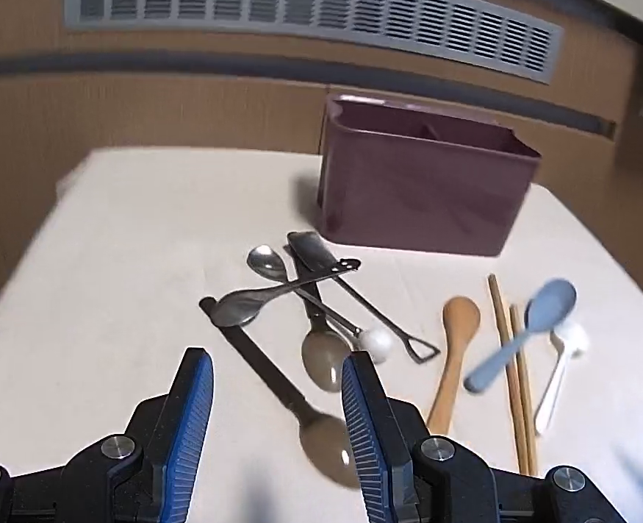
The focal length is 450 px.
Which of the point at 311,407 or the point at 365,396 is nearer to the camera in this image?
the point at 365,396

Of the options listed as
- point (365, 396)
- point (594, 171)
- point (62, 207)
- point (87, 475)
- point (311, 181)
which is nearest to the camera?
point (87, 475)

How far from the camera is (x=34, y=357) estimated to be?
0.232m

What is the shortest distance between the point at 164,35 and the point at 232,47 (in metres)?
0.075

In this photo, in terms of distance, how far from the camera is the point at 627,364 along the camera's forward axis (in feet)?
1.018

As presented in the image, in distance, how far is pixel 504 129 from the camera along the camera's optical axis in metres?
0.404

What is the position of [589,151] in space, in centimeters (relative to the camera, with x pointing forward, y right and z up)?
(56.7, 39.9, 15.4)

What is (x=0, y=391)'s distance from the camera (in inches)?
8.12

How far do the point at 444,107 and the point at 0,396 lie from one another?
0.529m

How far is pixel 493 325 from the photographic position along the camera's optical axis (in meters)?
0.329

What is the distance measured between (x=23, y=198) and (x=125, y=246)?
0.290m

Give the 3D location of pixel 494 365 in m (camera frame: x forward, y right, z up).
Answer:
(0.285, 0.118, -0.070)

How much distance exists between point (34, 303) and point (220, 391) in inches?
5.88

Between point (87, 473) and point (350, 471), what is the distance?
17.6 cm

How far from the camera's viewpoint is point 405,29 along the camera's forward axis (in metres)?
0.449

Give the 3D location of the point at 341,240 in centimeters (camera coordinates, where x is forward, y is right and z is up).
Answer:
(38.7, 1.7, 1.7)

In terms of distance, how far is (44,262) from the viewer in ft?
0.995

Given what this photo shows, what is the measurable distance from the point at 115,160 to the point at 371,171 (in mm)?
289

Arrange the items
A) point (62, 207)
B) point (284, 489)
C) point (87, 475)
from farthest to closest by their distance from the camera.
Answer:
point (62, 207) > point (284, 489) > point (87, 475)

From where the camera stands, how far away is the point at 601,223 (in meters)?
0.647

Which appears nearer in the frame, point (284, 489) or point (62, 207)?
point (284, 489)

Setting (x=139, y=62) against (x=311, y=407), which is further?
(x=139, y=62)

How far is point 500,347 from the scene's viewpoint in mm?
302
